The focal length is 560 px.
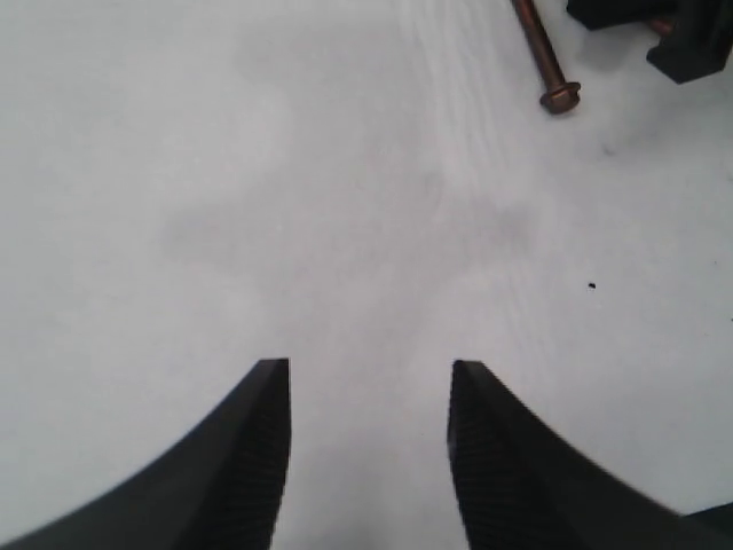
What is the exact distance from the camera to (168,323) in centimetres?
27.0

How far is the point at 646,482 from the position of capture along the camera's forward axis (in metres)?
0.274

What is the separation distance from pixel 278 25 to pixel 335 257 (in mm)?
126

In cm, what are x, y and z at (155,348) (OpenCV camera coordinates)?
(-10.0, 4.6, 26.7)

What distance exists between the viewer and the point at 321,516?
26.1 centimetres

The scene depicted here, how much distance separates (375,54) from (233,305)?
0.150m

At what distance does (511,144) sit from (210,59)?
6.39 inches

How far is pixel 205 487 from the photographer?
2.79 inches

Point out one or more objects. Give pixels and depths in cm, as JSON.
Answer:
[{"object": "bolt", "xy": [548, 59], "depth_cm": 29.2}]

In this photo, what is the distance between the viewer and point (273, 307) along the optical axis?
27.5cm

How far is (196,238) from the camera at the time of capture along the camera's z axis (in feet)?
0.910

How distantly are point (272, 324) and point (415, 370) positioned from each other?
73 millimetres

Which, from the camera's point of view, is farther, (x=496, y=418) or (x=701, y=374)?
(x=701, y=374)

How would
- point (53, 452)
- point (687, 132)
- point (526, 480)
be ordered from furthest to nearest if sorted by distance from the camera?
point (687, 132) > point (53, 452) > point (526, 480)

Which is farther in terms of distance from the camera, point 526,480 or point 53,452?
point 53,452

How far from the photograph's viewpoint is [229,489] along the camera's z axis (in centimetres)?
7.2

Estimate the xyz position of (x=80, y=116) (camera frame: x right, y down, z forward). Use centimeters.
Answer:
(-14.2, -6.6, 28.3)

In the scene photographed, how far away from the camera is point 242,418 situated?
8.9cm
